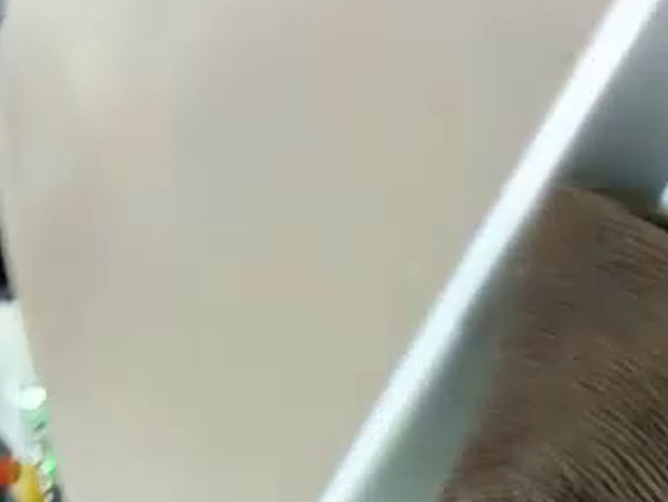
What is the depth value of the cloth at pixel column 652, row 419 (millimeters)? 118 mm
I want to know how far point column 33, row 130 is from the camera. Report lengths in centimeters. 62 cm
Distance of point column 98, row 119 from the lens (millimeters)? 480 mm
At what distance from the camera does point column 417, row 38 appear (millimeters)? 233 mm
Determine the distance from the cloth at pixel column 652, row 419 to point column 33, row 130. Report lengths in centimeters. 59 cm
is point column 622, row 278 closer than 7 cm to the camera No
